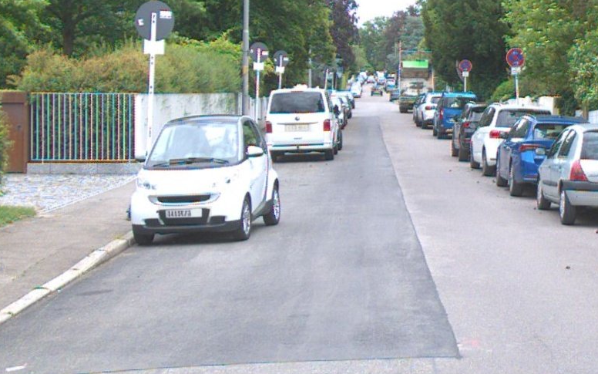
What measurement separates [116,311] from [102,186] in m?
14.2

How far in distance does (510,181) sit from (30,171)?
413 inches

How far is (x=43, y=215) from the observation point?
62.0 feet

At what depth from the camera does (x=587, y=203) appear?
699 inches

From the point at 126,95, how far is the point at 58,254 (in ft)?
46.0

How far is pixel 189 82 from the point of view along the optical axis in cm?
3552

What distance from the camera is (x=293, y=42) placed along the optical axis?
185 ft

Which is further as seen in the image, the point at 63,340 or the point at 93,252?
the point at 93,252

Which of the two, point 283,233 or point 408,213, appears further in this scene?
point 408,213

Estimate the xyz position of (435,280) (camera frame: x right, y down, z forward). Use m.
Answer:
(1.30, 0.84, 11.81)

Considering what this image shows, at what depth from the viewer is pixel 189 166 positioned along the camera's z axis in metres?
16.2

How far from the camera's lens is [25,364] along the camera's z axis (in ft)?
29.0

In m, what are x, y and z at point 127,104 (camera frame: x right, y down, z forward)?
(-3.77, -1.76, 28.24)

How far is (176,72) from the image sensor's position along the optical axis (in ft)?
111

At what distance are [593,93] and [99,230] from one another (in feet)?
72.6

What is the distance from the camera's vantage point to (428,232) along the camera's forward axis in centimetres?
1604

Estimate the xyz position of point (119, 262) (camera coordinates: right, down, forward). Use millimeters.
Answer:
(-2002, 810, 14471)

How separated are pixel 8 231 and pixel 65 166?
38.8 feet

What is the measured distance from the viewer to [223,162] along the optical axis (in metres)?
16.4

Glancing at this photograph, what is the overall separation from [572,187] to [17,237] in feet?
24.7

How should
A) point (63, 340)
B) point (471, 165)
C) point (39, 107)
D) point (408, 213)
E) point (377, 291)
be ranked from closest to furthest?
point (63, 340) → point (377, 291) → point (408, 213) → point (39, 107) → point (471, 165)

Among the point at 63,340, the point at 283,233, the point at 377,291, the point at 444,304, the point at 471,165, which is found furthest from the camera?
the point at 471,165
